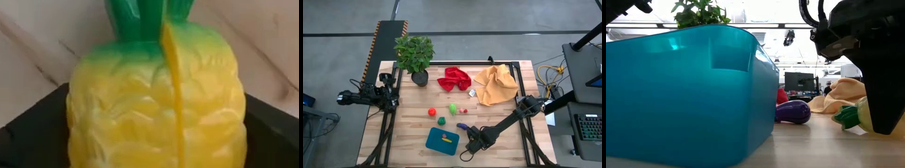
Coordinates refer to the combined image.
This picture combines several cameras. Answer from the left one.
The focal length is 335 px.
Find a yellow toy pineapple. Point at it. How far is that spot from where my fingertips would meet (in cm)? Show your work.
Where the fingertips would meet: pixel (154, 98), depth ≈ 10.9 cm
Yellow toy pineapple: pixel (155, 129), depth ≈ 7.1 cm
Ahead = object depth - fingertip depth = 7.1 - 10.9 = -3.8 cm
Right of the fingertips ≈ -0.3 cm
Down from the fingertips ≈ 0.0 cm
Total distance = √(ahead² + right² + down²) = √((-3.8)² + (-0.3)² + 0.0²) = 3.8 cm
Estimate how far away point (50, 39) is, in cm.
11.4
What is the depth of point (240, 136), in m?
0.077
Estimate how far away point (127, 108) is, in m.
0.072
